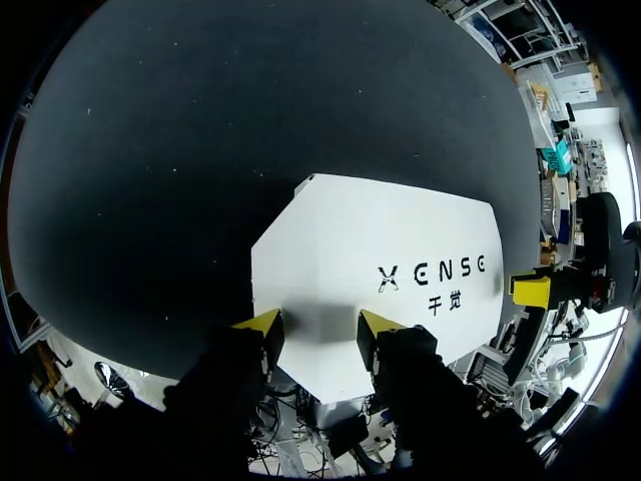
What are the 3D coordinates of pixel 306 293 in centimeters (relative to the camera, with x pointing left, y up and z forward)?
(0.8, -2.9, 10.6)

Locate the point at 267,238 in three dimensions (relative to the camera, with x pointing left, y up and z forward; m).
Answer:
(0.031, -0.002, 0.117)

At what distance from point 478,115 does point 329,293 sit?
334 mm

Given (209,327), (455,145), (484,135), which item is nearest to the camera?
(209,327)

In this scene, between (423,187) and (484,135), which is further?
(484,135)

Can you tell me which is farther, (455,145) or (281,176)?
(455,145)

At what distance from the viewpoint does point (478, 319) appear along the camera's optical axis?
149 mm

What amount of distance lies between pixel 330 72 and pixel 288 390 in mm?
1155

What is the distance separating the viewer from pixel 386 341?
0.07 meters

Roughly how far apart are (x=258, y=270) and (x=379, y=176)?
4.77 inches

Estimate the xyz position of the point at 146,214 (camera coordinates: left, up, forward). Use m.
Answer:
(0.131, 0.016, 0.117)

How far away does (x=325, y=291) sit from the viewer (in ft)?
0.35

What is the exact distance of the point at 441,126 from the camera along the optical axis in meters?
0.19

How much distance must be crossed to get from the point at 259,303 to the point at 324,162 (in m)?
0.11

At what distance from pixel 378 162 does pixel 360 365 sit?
0.505 feet

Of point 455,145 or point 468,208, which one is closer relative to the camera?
point 468,208

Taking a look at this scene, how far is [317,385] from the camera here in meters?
0.10

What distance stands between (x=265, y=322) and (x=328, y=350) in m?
0.04

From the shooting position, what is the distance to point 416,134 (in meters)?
0.18

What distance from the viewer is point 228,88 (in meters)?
0.13

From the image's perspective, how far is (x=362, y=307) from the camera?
4.42 inches

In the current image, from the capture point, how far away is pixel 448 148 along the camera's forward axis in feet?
0.64

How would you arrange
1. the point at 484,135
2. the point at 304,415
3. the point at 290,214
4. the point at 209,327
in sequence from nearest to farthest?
the point at 290,214, the point at 209,327, the point at 484,135, the point at 304,415
